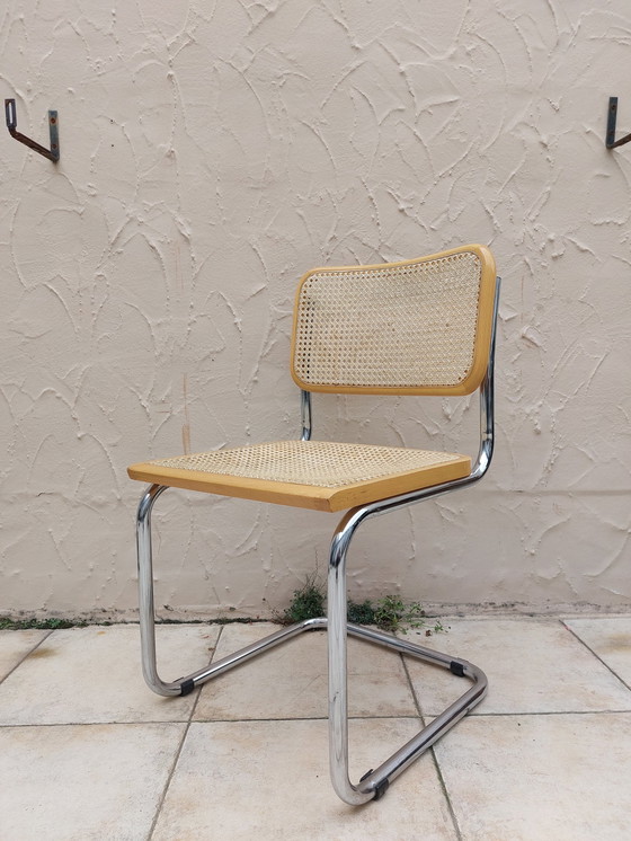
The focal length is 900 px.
Between the woven rattan cane panel at [310, 461] and the chrome tube leg at [340, 667], what's closest to the camera? Reply in plain English.

In the depth comparison of the woven rattan cane panel at [310, 461] and the chrome tube leg at [340, 667], the closer one is the chrome tube leg.

Has the surface at [401, 361] got more than 0.7 meters of space between it and the camera? Reply YES or NO.

YES

Please report the distance between the lens and the surface at [605, 346]. Reply in plain English.

Measured from the camera, the surface at [605, 346] is 1.98 meters away.

Tell me how far into the scene the surface at [613, 374] sits, measured from the camera. Reply in plain English.

The surface at [613, 374] is at a depth of 1.99 meters.

Estimate, in the real 3D scene, the distance from the woven rattan cane panel at [310, 461] to the surface at [401, 361]. Reply in plain English.

Taking depth into account, the woven rattan cane panel at [310, 461] and the surface at [401, 361] are 0.29 meters apart.

Depth to the surface at [408, 519], please. Reply in plain English.

In this image, the depth of the surface at [408, 519] is roughly 2.04 meters.

How far off is the chrome tube leg at [340, 667] from the surface at [408, 519]? Reply in plain English.

The distance of the surface at [408, 519] from the chrome tube leg at [340, 667] is about 0.74 meters.

